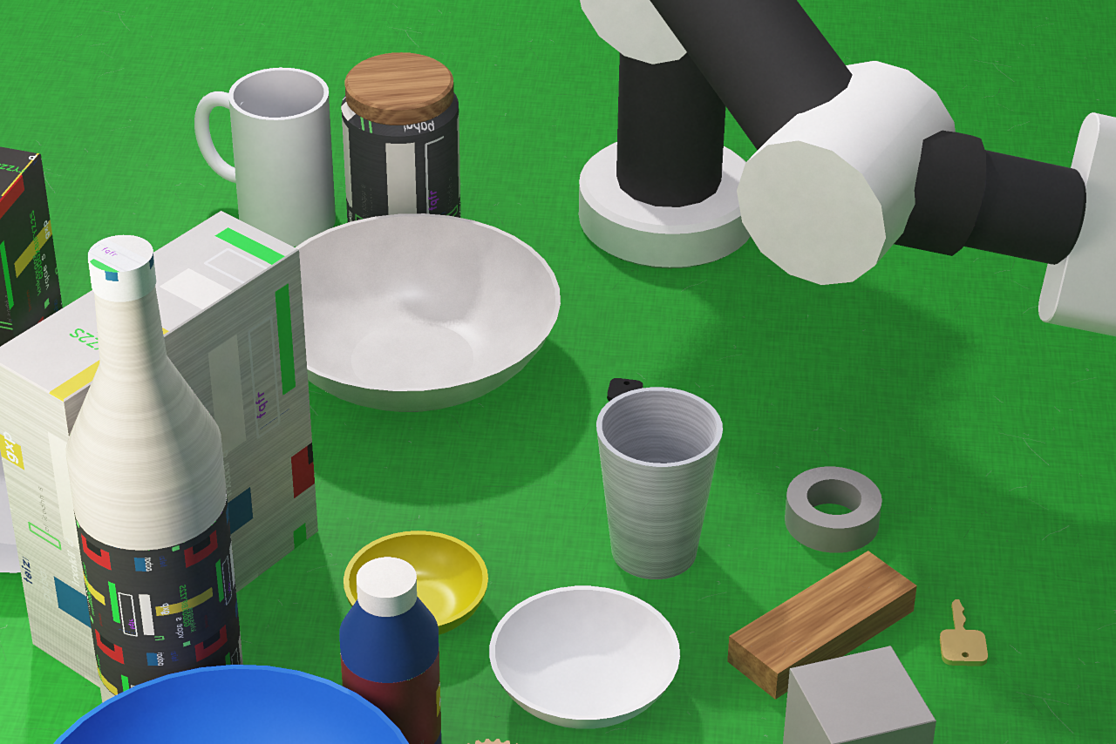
Input: Distance of the cup @ x=653, y=493 relative to the bowl @ x=584, y=656 (centimeters)? No need to be exact.
Output: 10
Input: Report the depth value at the bowl @ x=584, y=656. Report lengths in centimeters. No need to be exact.
Output: 137
Input: Depth reading at the cup @ x=653, y=493 (centimeters)? No need to be exact.
Output: 138
Input: Tell me the distance between the block @ x=821, y=622 and the point at x=394, y=110. Report lengths in centimeters. No need to be exact.
Output: 46
Input: More than 70 centimetres between the camera and the point at x=648, y=539?
Output: Yes
Input: Estimate the distance from the camera to the block @ x=821, y=622. Report lengths in centimeters. No need to be exact.
Output: 137
Input: Order the point at x=779, y=564 and the point at x=391, y=595 by distance to the camera: which is closest?
Output: point at x=391, y=595
